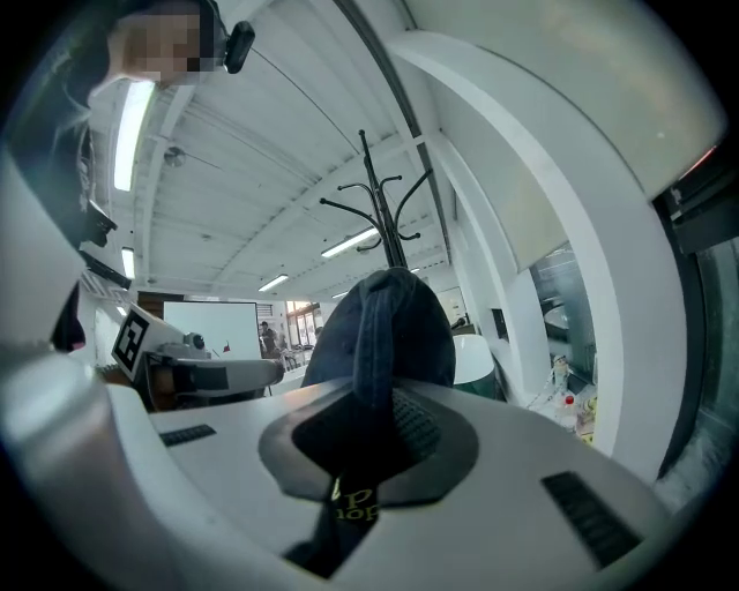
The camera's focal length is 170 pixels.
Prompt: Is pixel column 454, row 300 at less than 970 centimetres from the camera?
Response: Yes.

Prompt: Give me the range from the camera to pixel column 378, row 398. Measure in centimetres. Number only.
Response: 8.7

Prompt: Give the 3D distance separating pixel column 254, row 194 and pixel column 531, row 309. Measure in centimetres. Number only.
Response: 303.6

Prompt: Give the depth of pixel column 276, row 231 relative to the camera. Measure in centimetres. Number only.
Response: 244.4

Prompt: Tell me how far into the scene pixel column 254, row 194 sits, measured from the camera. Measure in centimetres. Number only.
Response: 183.9

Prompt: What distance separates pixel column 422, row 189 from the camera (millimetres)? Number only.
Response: 2270

